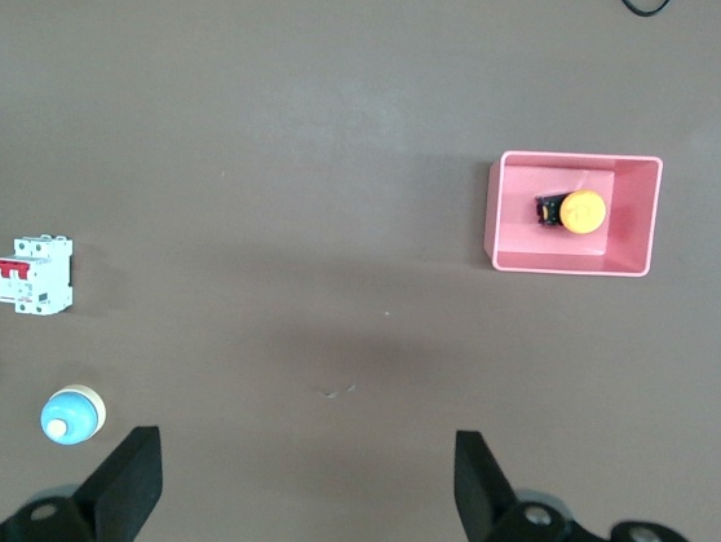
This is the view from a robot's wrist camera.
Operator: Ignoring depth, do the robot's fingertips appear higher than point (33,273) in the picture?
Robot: no
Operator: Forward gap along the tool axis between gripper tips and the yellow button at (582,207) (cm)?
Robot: 28.4
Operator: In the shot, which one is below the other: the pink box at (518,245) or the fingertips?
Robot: the fingertips
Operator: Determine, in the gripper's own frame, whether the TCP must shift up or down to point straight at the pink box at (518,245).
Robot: up
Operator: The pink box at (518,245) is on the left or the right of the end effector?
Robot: right
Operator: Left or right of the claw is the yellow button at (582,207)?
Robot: right
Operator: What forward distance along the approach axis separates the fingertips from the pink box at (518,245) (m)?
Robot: 0.367
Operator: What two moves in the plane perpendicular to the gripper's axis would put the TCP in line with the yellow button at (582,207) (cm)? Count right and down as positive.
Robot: (22.2, -7.4)
